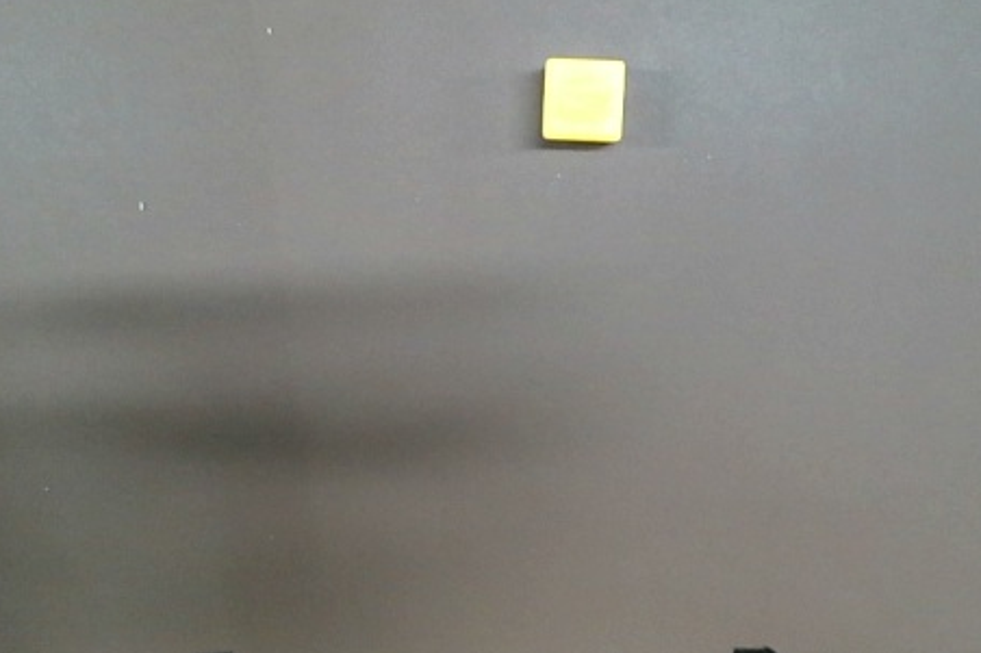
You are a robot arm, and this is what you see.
Q1. Is the block near (584, 98) small enough across to fit a 0.1 metres opening? Write 1 for yes and 0 for no.
A1. 1

Q2. distance from camera to the block near (584, 98) (m)?
A2. 0.538 metres

